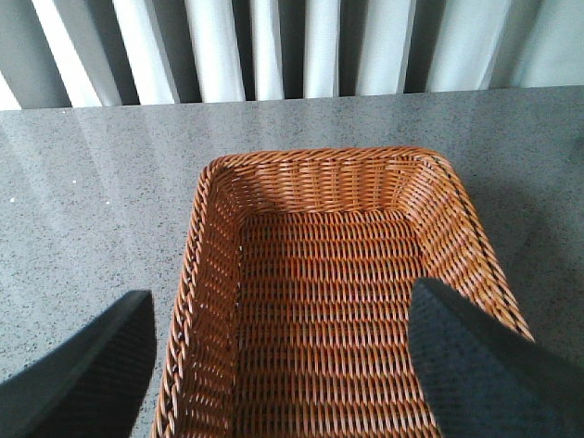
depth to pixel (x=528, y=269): 43.0 centimeters
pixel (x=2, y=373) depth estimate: 37.4 centimeters
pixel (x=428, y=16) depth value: 60.4 centimeters
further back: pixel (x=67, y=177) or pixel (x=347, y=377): pixel (x=67, y=177)
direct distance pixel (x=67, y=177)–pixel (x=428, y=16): 50.7 centimeters
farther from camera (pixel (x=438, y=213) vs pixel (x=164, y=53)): pixel (x=164, y=53)
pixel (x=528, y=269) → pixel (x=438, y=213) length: 10.0 centimeters
